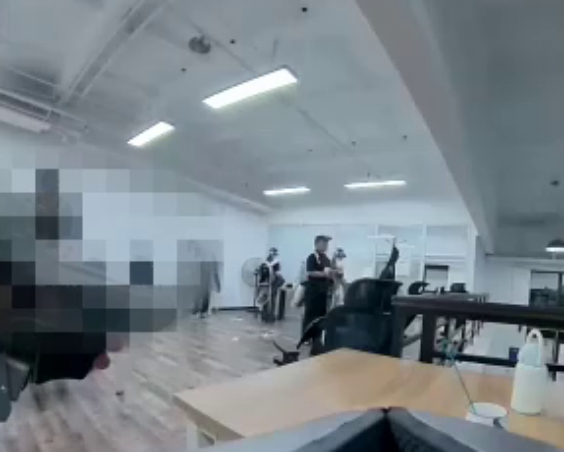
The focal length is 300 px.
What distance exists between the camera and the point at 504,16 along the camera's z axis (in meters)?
1.875

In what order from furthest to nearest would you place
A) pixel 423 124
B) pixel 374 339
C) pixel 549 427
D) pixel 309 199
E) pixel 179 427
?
1. pixel 309 199
2. pixel 423 124
3. pixel 179 427
4. pixel 374 339
5. pixel 549 427

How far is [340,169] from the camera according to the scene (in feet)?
20.476

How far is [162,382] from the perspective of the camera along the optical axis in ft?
8.529

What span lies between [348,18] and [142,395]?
3828 mm

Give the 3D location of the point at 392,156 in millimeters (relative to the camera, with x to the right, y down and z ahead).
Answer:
(1970, -1351, 5247)

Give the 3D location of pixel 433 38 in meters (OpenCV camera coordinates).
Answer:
(0.638, -0.924, 1.178)

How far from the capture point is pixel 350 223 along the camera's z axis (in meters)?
5.724

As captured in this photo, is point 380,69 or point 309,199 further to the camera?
point 309,199

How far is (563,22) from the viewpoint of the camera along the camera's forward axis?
1595mm

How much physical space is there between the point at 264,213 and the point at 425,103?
5.601 meters

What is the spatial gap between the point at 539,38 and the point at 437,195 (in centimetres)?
357.2

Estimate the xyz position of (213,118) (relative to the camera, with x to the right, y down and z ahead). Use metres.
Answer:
(-1.208, -1.789, 5.210)

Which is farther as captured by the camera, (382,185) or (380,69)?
(382,185)

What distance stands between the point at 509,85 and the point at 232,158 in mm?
5401

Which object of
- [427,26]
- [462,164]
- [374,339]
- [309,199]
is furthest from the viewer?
[309,199]

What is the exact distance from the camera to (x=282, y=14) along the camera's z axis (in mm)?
2827

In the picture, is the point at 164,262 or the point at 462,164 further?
the point at 164,262

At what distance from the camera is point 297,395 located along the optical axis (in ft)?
2.322

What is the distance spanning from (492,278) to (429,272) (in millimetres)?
1479

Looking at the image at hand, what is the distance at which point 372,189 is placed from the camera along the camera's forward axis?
226.43 inches

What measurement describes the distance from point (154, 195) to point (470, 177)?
18.032 ft

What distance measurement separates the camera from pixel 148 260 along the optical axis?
5.745 m
